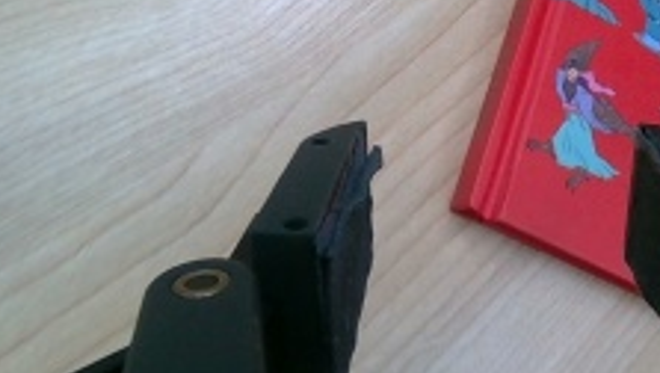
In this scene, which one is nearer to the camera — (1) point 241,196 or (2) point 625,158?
(1) point 241,196

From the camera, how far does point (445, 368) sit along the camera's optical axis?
0.532ft

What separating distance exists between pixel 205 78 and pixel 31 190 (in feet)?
0.142

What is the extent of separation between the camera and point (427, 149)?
0.558ft

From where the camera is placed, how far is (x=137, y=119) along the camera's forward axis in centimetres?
15.1

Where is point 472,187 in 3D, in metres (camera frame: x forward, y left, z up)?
(0.161, -0.036, 0.000)

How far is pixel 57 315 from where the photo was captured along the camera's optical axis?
0.463 feet

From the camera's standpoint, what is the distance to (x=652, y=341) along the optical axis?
0.181 m

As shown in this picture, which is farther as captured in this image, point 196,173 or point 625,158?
point 625,158

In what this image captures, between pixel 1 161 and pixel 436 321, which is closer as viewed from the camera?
pixel 1 161

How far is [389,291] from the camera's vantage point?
16.1 centimetres

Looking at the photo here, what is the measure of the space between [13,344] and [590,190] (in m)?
0.140

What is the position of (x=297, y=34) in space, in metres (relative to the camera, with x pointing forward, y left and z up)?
(0.164, 0.008, 0.038)

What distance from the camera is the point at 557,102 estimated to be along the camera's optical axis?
17.2cm

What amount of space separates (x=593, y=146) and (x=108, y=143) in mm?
124

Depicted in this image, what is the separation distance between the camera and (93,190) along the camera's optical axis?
0.146 metres

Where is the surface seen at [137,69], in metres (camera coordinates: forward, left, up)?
(0.152, 0.042, 0.026)

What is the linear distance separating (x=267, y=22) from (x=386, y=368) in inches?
3.54

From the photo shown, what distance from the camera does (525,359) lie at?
0.553 ft

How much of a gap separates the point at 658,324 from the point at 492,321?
0.058 meters
